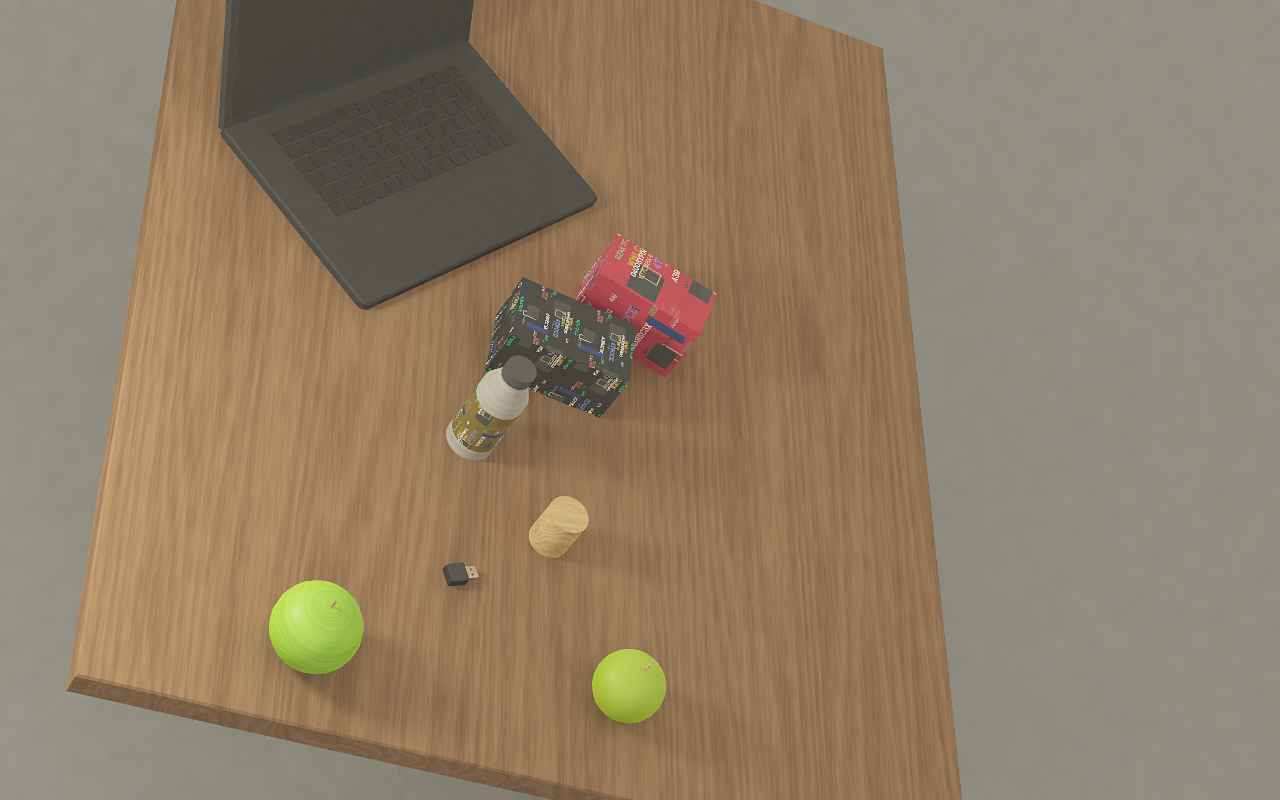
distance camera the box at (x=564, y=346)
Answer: around 2.26m
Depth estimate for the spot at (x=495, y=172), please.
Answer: around 2.43m
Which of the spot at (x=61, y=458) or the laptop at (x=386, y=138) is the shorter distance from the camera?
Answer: the laptop at (x=386, y=138)
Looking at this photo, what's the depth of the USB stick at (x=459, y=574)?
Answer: around 2.11m
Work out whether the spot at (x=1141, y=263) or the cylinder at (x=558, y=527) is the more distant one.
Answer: the spot at (x=1141, y=263)
